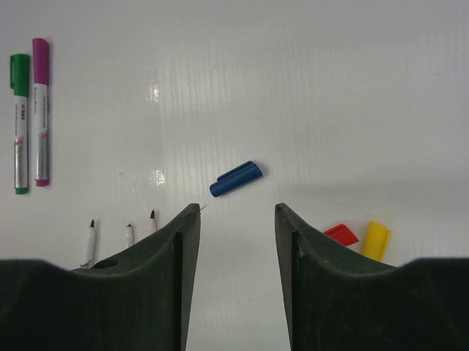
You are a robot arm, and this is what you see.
Query: To start with the leftmost of the two items in the image, which should the arm pick up, the red cap near x=341, y=234 or the green-capped pen near x=20, y=124?
Result: the green-capped pen
Query: Turned a quarter turn clockwise, would the green-capped pen near x=20, y=124 sit above the blue cap near x=236, y=179 in the picture?
Result: yes
Query: Suppose the blue cap near x=236, y=179 is dragged straight away from the purple-capped pen near x=40, y=110. Which way does it move in the camera's view, right or left?
Result: right
Query: In the camera's view, should the gripper head right or left to get from the purple-capped pen near x=40, y=110 to the red cap near x=341, y=234?
Result: right
Query: Rotate this image 180 degrees: would the red cap near x=341, y=234 then appear higher than the blue cap near x=236, y=179?
Result: yes
